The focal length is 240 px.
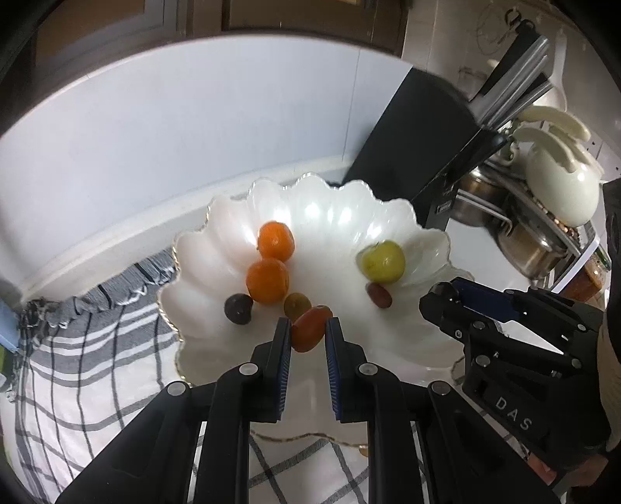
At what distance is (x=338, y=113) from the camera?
0.30 meters

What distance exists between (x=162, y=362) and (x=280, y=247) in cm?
17.1

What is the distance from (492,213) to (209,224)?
1.366 feet

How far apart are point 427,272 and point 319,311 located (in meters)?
0.17

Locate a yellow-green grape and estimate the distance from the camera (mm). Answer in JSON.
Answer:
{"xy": [296, 304], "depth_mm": 212}

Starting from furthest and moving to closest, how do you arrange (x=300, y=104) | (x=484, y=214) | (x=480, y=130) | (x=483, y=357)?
(x=484, y=214)
(x=300, y=104)
(x=480, y=130)
(x=483, y=357)

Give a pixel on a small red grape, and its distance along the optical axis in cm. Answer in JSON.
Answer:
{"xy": [380, 295], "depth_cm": 23.9}

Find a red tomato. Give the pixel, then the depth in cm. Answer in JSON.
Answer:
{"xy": [311, 327], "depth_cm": 11.6}

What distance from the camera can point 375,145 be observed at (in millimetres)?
282

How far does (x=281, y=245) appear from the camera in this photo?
0.25 meters

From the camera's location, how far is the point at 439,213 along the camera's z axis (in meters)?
0.28

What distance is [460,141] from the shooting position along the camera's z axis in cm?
18.0

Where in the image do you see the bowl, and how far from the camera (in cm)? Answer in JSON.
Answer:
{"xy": [422, 239], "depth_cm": 25.0}

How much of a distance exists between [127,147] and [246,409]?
0.884 ft

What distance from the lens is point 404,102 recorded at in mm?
213

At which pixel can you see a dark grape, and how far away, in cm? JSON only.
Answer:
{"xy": [238, 308], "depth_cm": 20.6}

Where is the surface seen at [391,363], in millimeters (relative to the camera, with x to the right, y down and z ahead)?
(76, 92, 196)

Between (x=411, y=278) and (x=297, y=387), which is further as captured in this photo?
(x=411, y=278)

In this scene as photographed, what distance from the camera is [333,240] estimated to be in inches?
11.52

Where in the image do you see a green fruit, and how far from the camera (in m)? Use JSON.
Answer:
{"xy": [382, 260], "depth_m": 0.235}

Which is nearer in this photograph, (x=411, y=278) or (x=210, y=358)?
(x=210, y=358)

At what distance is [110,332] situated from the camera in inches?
7.64

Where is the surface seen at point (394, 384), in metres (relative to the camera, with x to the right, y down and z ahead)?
(0.027, 0.038, 0.064)
